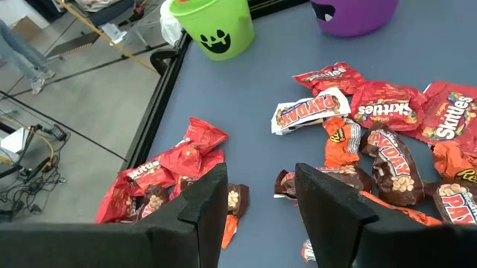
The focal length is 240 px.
> Suppose someone nudged the orange wrapper at column 343, row 129 farther from the gripper. In the camera's view, would it shift left or right?
right
> Relative to the orange wrapper at column 343, row 129, is the camera's pointing error a leftward one?
yes
